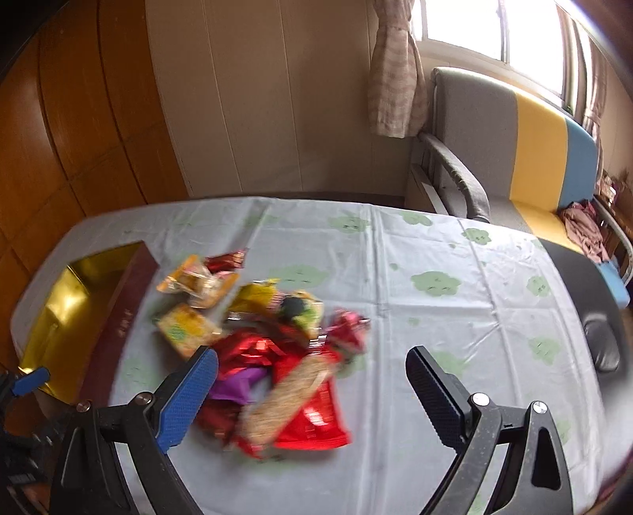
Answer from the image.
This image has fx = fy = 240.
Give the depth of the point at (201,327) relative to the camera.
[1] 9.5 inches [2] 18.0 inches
1
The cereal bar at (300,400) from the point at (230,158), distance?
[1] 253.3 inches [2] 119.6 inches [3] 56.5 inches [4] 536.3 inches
3
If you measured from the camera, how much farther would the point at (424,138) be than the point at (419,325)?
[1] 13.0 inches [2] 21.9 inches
2
